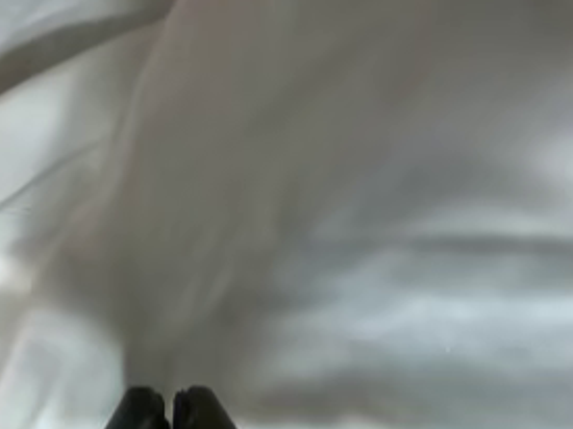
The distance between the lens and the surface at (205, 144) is 3.9 inches.
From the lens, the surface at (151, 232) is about 4.1 inches away.
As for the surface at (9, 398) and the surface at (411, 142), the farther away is the surface at (9, 398).
